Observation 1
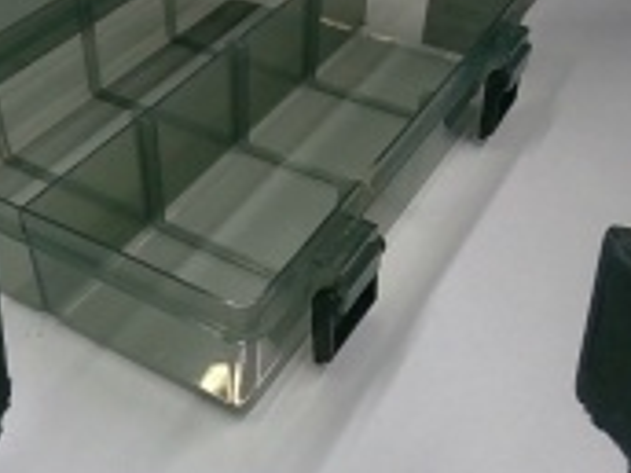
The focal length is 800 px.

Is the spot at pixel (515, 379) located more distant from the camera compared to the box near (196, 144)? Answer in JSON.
{"estimate": false}

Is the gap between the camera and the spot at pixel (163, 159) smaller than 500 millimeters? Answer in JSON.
{"estimate": true}

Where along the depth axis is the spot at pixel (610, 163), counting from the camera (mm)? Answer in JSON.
{"estimate_mm": 285}

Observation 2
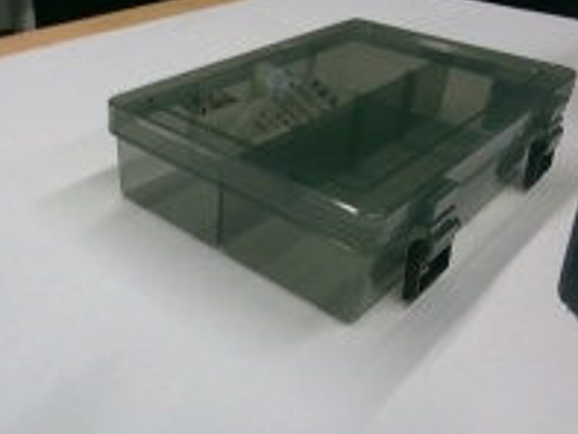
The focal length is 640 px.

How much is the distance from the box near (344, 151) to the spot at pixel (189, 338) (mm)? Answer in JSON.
{"estimate_mm": 137}

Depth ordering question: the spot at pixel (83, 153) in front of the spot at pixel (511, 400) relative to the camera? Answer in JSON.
{"estimate": false}

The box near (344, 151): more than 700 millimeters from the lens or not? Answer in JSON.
{"estimate": false}

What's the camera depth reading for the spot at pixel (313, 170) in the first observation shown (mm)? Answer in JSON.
{"estimate_mm": 269}

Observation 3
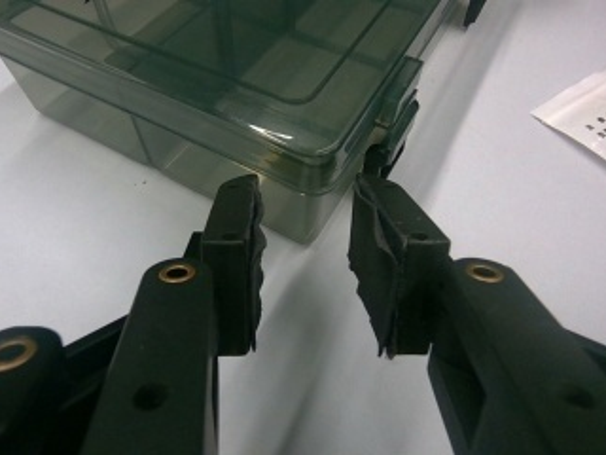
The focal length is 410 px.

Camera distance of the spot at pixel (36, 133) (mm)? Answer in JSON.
{"estimate_mm": 154}

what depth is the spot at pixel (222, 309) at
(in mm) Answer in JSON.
{"estimate_mm": 78}

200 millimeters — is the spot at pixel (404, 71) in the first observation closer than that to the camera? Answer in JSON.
{"estimate": false}

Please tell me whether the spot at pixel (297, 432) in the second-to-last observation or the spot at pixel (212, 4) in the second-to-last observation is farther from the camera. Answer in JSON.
{"estimate": "spot at pixel (212, 4) in the second-to-last observation"}

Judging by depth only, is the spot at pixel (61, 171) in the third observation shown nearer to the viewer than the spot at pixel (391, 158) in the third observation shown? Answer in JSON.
{"estimate": false}

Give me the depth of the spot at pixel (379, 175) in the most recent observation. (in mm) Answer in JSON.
{"estimate_mm": 128}

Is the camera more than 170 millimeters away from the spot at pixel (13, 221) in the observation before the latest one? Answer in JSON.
{"estimate": true}

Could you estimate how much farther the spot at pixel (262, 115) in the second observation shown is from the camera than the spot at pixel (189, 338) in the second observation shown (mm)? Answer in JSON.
{"estimate_mm": 133}

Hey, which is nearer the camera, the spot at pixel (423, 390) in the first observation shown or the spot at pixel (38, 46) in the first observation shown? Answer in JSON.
{"estimate": "spot at pixel (423, 390) in the first observation shown"}

